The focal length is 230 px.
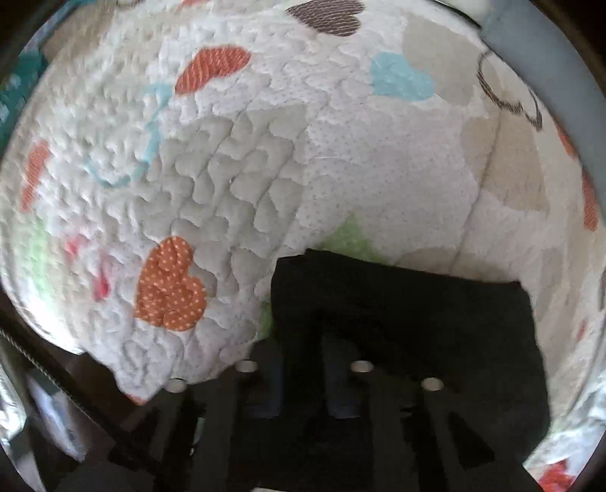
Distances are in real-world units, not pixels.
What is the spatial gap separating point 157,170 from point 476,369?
24.3 cm

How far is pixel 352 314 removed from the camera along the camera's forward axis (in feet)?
0.374

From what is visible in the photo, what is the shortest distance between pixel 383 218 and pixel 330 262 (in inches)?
1.53

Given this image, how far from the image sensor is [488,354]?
0.100m

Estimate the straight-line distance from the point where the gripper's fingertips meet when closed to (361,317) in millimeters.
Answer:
35

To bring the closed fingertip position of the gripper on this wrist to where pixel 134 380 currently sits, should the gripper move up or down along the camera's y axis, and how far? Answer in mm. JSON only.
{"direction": "down", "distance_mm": 58}

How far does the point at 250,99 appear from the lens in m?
0.125

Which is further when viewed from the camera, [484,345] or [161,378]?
[161,378]

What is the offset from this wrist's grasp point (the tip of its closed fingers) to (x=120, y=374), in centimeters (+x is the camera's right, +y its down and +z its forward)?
(-14.8, 5.7, 0.3)

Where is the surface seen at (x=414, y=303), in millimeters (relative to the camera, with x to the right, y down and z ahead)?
(62, 23, 113)

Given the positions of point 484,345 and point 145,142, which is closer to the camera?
point 484,345

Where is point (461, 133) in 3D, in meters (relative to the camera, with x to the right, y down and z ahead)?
(0.113, -0.089, 0.115)

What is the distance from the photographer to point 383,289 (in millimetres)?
116

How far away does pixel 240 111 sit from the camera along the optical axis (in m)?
0.126

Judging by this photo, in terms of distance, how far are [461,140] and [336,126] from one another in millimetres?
89

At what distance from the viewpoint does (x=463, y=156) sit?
11.6 centimetres

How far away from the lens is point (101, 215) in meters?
0.127

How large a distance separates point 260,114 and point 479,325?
18.9 centimetres

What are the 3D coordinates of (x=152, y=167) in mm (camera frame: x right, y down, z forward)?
(-101, -64, 128)

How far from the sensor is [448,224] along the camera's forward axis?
0.387ft

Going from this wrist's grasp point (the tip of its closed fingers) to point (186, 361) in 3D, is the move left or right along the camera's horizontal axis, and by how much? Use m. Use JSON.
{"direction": "left", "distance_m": 0.074}

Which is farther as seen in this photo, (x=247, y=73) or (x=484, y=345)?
(x=247, y=73)

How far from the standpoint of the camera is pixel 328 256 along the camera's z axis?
0.122m

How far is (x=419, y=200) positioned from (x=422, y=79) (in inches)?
4.06

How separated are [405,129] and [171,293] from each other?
18.0 centimetres
